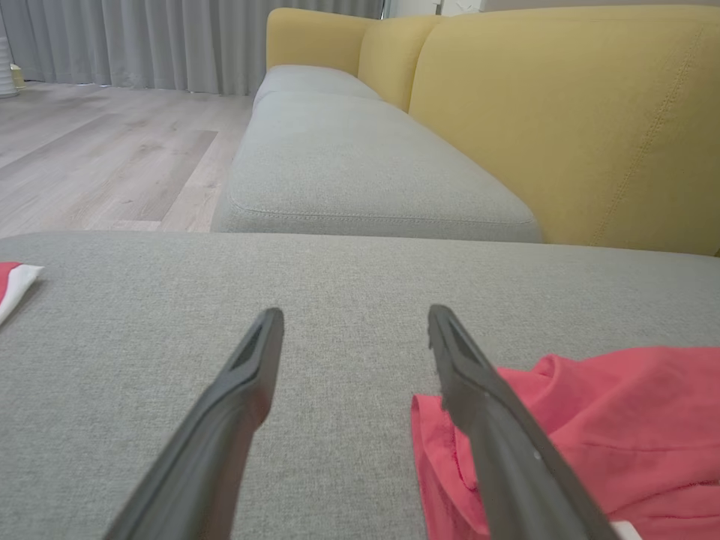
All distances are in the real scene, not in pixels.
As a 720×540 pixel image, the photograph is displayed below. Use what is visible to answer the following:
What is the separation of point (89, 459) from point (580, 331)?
0.33 m

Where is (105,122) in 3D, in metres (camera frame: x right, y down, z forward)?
(-1.481, -0.860, 2.096)

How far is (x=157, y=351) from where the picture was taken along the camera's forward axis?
230mm

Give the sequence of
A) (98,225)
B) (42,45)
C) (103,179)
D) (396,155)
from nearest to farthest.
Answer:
(396,155) → (98,225) → (103,179) → (42,45)

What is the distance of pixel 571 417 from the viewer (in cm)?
18.8

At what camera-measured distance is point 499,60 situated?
89.6 centimetres

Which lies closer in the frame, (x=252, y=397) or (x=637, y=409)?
(x=252, y=397)

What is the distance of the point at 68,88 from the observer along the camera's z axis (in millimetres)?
2880

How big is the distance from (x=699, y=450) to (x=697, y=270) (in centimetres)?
36.5

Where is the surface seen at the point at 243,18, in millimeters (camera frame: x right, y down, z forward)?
(-976, -2110, 3082)

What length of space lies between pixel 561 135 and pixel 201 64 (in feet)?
11.19

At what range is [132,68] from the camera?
3.10m

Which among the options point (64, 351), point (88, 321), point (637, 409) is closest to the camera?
point (637, 409)

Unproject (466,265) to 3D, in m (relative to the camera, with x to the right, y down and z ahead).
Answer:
(0.108, -0.004, 0.375)

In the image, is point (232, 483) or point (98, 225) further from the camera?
point (98, 225)

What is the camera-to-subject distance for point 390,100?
67.10 inches

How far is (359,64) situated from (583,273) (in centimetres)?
253.5

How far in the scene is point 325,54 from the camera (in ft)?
8.25

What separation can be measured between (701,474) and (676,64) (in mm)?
577

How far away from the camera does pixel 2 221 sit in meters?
1.05

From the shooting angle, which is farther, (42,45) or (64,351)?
(42,45)

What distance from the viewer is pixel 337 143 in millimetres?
758

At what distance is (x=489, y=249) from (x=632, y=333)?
0.17 metres
